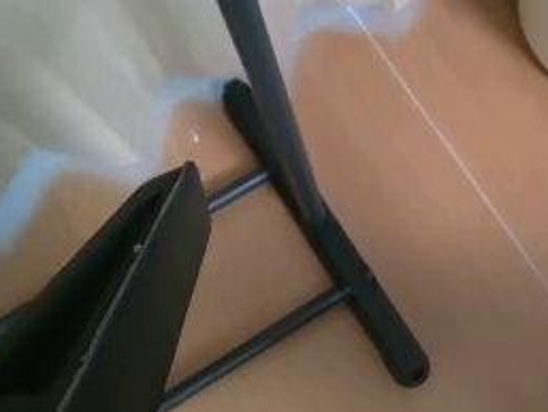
The point at <69, 58> sits 66.7 centimetres from the camera.
The estimated distance from the point at <111, 127> to the point at <310, 372> is 32.4 centimetres.
The point at <323, 227> lies at roughly 75.9 centimetres from the camera.
The estimated distance from the point at <323, 227> to the point at <69, 58> is 29.1 centimetres.
The z-distance from the camera to the point at <310, 372> is 74.3 centimetres.
The depth of the point at <500, 246> is 75.1 centimetres.
The point at <500, 246> and the point at <256, 120> sit about 31.1 centimetres from each other.
Seen from the camera, the point at <111, 127> lies at a depth of 75.9 centimetres.
